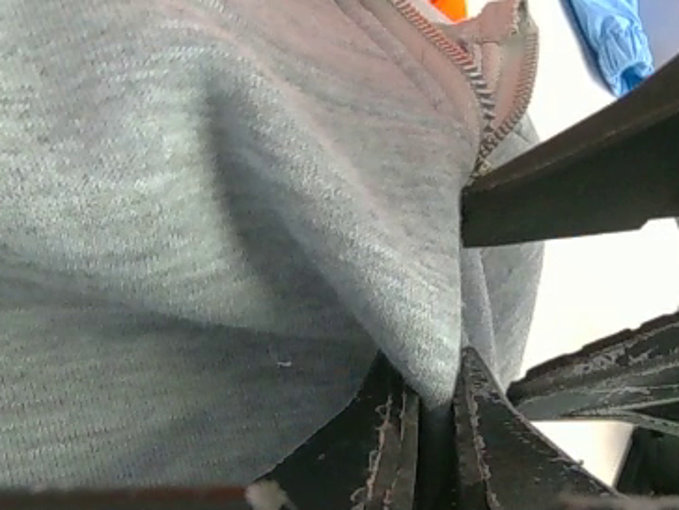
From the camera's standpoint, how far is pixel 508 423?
9.9cm

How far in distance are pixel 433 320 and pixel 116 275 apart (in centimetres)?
5.4

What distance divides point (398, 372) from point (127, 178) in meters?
0.054

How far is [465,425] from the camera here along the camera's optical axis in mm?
103

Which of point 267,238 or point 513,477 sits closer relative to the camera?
point 513,477

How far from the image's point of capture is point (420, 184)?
127 mm

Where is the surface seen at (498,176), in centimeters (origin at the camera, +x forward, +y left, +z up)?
(13.3, -2.9, 1.4)

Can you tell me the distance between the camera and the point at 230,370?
5.74 inches

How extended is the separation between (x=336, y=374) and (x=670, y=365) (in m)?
0.064

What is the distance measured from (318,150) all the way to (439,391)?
4.4cm

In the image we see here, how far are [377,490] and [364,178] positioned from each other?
5.7 cm

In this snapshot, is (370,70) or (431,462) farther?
(370,70)

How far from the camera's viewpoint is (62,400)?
138mm

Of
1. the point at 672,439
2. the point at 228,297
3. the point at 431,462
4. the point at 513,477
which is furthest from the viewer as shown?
the point at 672,439

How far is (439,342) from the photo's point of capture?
4.44 inches

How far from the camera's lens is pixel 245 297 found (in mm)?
136

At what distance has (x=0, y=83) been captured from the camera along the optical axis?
0.403ft

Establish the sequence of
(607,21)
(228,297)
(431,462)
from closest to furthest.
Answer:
(431,462) → (228,297) → (607,21)

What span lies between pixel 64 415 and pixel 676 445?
0.461 meters

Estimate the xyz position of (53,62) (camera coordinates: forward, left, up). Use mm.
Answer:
(124, 45, 31)

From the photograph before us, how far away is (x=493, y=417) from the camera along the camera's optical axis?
10.2cm

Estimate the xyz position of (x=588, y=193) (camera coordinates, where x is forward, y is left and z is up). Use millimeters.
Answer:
(139, -49, 12)
